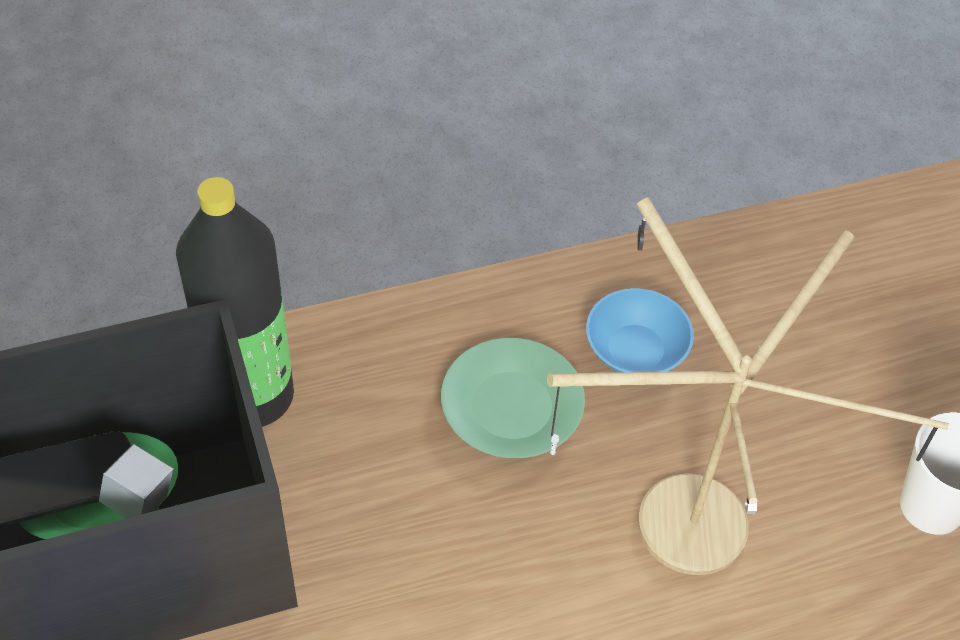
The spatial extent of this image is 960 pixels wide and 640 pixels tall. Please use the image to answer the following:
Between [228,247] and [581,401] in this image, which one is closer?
[228,247]

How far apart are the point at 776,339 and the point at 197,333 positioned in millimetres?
506

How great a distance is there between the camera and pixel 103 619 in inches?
47.52

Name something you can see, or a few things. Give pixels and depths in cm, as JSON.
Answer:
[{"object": "bowl", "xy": [639, 331], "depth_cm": 150.3}, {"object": "bottle", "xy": [248, 285], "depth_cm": 124.0}]

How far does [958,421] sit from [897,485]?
8.87 inches

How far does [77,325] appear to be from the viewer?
2.28 meters

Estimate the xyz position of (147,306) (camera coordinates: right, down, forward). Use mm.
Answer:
(-545, -22, 2303)

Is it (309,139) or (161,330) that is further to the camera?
(309,139)

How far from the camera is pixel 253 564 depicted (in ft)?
3.98

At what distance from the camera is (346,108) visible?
258.8cm

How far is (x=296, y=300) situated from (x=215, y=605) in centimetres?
110.9

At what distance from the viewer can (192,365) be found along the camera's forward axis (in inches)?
50.60

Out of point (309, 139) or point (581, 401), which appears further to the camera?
point (309, 139)

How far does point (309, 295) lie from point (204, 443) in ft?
3.12

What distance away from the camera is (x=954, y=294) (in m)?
1.55

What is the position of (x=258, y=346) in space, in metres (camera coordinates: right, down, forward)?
(-0.207, 0.025, 1.314)

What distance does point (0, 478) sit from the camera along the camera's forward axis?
119.4 centimetres

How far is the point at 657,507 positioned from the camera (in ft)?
4.48
